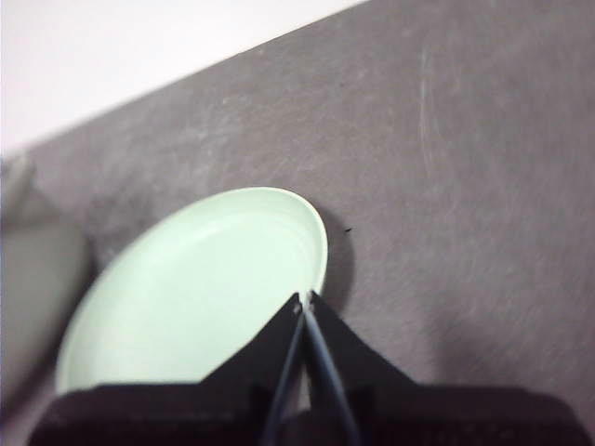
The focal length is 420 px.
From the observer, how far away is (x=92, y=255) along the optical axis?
42.3cm

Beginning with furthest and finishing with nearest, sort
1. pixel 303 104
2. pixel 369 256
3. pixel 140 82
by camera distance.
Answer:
pixel 140 82 > pixel 303 104 > pixel 369 256

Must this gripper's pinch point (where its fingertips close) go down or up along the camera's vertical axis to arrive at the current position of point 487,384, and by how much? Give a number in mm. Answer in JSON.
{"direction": "down", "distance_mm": 47}

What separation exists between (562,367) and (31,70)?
914mm

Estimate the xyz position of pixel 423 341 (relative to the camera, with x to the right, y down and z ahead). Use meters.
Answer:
(0.061, 0.061, 0.215)

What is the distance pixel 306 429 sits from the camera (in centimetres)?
9.0

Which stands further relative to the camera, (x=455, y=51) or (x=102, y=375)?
(x=455, y=51)

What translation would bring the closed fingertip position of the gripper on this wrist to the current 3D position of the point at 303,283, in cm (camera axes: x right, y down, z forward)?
(-0.1, 1.4, 13.8)

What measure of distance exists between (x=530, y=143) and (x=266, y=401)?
0.281m

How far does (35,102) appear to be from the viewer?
0.813 m

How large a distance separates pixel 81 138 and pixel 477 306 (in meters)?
0.742

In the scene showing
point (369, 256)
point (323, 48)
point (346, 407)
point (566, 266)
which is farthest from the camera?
point (323, 48)

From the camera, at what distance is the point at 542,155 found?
273 millimetres

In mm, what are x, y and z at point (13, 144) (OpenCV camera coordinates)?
(-611, -162, 881)

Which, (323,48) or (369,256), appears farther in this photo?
(323,48)

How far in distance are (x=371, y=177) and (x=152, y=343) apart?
0.201m

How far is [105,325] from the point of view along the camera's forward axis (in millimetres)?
311

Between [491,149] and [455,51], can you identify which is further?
[455,51]

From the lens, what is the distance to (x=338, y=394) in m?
0.077

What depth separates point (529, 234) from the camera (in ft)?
0.772

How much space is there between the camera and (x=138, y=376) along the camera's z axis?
0.273m

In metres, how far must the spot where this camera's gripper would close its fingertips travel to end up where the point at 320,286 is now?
0.103

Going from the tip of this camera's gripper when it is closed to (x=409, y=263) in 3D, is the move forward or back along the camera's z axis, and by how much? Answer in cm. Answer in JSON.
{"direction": "forward", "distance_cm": 12.1}

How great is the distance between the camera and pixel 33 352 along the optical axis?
0.305 metres

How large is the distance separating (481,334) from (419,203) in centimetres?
10.7

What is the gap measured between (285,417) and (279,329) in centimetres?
1.9

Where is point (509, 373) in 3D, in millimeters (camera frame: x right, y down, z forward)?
(91, 68, 188)
